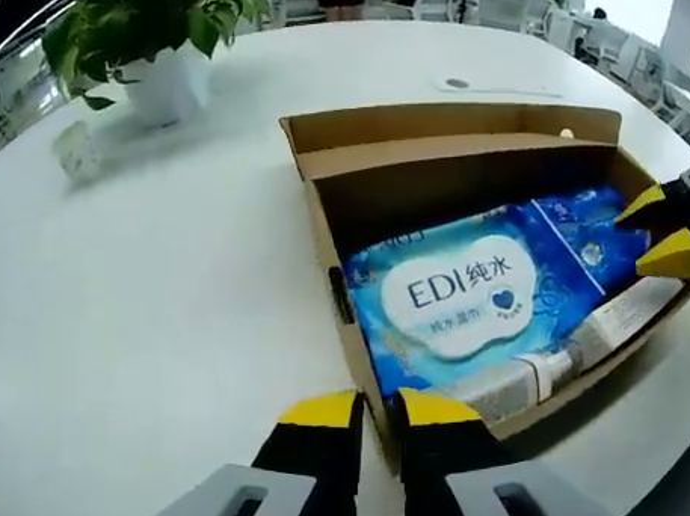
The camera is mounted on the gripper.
closer to camera (pixel (582, 14) vs pixel (363, 325)): Pixel (363, 325).
estimated depth of pixel (405, 41): 64.1 centimetres.
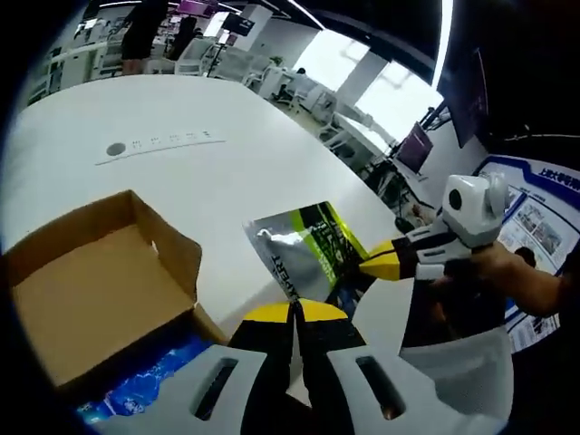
closer to camera (pixel (395, 271) vs pixel (183, 291)): Pixel (183, 291).
estimated depth of pixel (343, 75): 388.9 centimetres.
